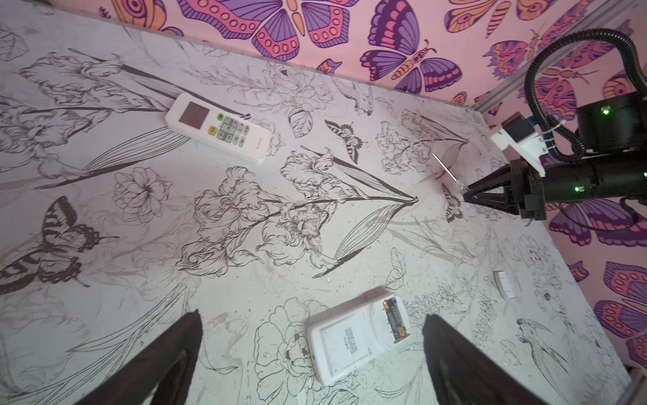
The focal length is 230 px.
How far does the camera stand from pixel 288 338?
260mm

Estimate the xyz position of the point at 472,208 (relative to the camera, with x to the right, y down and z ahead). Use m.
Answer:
(0.365, 0.023, 0.511)

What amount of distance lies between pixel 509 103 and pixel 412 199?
597mm

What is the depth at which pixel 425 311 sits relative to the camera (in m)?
0.350

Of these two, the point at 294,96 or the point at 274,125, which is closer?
the point at 274,125

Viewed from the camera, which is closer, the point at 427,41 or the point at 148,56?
the point at 148,56

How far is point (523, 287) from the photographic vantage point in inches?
18.61

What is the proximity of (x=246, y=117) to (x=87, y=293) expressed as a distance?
0.270 m

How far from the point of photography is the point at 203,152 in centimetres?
30.6

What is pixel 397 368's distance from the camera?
11.77 inches

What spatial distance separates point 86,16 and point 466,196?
0.662m

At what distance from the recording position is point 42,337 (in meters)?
0.185

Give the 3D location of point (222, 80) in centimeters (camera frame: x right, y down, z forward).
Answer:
(-14.2, -17.7, 36.7)

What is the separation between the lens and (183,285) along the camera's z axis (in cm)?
23.8

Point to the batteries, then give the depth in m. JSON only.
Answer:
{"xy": [395, 317], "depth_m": 0.309}

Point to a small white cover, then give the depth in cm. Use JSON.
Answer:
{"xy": [505, 284], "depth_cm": 44.8}

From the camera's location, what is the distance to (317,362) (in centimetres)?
24.7

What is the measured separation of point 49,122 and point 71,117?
0.019 meters

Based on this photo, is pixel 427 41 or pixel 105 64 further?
pixel 427 41

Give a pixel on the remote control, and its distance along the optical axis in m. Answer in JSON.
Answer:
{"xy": [357, 333], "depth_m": 0.277}
